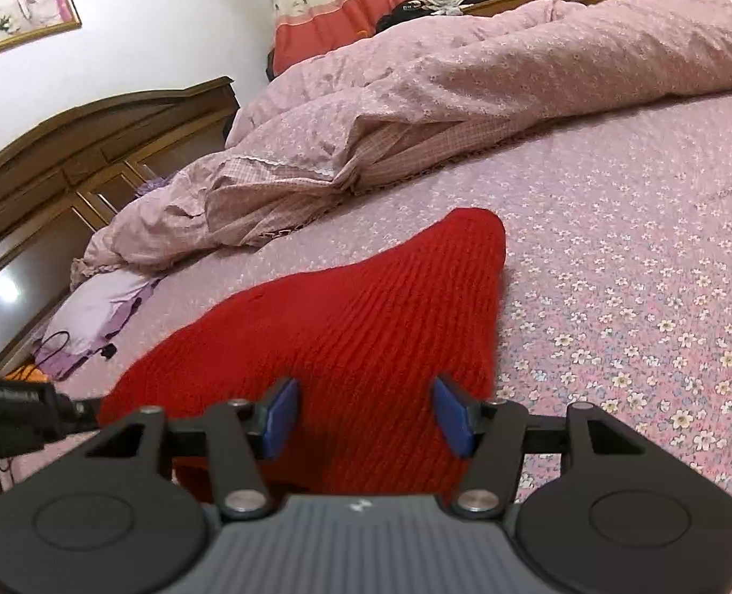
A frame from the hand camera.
- I'm trying to tell which is farther from the camera, the surface at [413, 66] or the surface at [81, 19].
= surface at [81, 19]
- I'm trying to tell which is farther from the camera, the surface at [193, 227] or the surface at [471, 166].
= surface at [193, 227]
- I'm trying to tell which is farther from the camera, the surface at [138, 18] or the surface at [151, 259].
= surface at [138, 18]
- From the camera, how far is the surface at [235, 441] in inches?
= 3.0
- How much distance lies between the surface at [138, 18] and the surface at [413, 66], point to point in inches?
= 71.9
- Estimate, in the real 3D scene, the distance from the surface at [81, 19] to the surface at [151, 259]. (in inches)
= 56.5
- Calculate the distance from the surface at [235, 441] to the surface at [193, 227]. (in inches)
= 32.0
